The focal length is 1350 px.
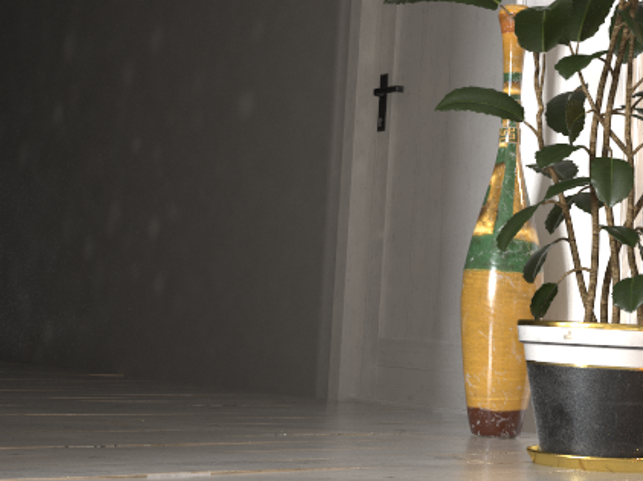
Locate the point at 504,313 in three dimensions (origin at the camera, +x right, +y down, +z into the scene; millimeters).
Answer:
(459, 184, 3364)

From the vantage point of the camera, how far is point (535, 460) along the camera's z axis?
9.10 ft

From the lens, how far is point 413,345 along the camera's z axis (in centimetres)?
461

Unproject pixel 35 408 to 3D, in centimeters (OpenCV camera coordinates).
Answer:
(-76, 45, 374)

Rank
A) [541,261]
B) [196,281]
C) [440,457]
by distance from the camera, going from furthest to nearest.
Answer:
[196,281] > [541,261] > [440,457]

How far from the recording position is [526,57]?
376cm

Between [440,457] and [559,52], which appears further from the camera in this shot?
[559,52]

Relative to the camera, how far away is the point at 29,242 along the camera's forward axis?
6869 millimetres

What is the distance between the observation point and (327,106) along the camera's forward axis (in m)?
4.94

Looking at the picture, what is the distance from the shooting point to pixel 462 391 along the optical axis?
4394mm

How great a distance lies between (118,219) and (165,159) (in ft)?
1.49

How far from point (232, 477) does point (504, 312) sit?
1213mm

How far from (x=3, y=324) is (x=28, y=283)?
1.06 feet

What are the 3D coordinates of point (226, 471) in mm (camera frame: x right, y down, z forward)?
(-161, 398, 2380)

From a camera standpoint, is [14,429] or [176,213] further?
[176,213]

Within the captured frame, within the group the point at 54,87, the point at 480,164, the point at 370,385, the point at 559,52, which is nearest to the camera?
the point at 559,52

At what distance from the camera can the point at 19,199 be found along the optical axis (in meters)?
7.02

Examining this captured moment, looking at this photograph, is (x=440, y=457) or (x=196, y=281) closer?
(x=440, y=457)

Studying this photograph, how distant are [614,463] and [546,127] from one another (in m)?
1.27

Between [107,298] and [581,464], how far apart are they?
12.4 feet

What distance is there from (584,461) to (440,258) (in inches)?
75.9

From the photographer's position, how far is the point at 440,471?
2553mm

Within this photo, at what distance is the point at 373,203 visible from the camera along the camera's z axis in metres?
4.85
